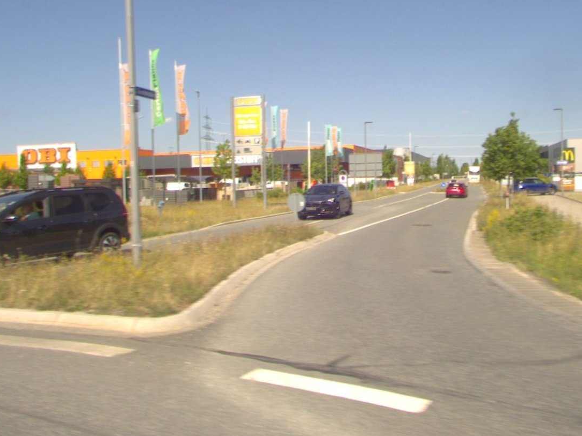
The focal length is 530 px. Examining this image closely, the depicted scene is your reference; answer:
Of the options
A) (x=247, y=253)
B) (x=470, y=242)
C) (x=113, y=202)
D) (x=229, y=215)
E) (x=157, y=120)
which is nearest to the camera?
(x=247, y=253)

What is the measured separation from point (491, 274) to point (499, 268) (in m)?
0.80

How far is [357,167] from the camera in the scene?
56919 mm

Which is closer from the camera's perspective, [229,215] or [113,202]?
[113,202]

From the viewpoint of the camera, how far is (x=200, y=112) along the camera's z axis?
48.5 metres

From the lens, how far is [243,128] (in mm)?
35094

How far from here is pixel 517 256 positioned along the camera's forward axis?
11403mm

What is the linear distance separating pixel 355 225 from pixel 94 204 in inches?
420

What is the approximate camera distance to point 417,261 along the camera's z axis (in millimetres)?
11004

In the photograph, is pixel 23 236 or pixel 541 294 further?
pixel 23 236

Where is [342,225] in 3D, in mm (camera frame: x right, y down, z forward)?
(2023, 278, 20458)

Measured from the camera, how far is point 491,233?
593 inches

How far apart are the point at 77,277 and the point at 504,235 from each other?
33.7 ft

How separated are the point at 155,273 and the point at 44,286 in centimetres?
142

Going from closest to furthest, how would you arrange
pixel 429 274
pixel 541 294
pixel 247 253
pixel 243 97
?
pixel 541 294, pixel 429 274, pixel 247 253, pixel 243 97

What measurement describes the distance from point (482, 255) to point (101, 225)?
29.2ft

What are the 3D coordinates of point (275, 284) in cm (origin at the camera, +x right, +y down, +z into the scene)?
(-24, 102, 859)

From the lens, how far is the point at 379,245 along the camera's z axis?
46.9ft

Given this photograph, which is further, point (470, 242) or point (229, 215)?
point (229, 215)

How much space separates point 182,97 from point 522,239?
26927 mm

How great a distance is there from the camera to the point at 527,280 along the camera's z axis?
8984mm

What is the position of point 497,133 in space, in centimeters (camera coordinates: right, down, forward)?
(1169, -461, 2884)

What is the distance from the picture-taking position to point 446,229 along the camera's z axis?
18585 mm
